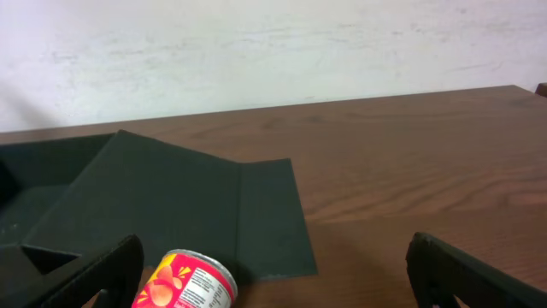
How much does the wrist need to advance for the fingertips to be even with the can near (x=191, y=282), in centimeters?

6.5 cm from the fingertips.

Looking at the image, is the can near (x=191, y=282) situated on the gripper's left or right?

Easy: left.

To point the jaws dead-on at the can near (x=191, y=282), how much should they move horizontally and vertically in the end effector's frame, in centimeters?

The gripper should go 5.6 cm to the left and 9.0 cm down.

